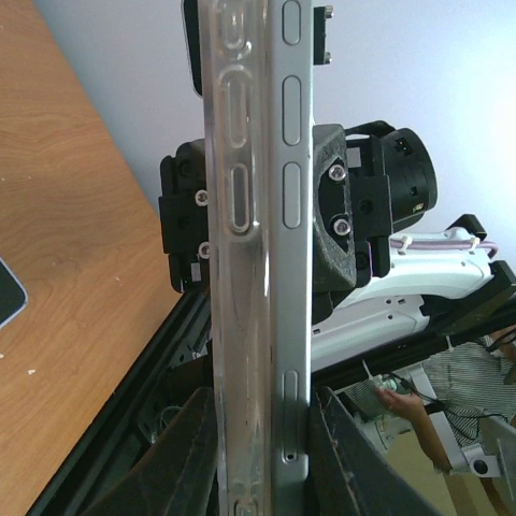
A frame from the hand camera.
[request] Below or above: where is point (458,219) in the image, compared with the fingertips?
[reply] Above
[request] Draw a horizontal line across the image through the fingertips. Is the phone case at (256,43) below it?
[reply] No
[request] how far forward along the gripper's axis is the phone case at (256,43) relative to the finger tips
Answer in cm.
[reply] Around 0.7 cm
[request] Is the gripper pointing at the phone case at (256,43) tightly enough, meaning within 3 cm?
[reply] No
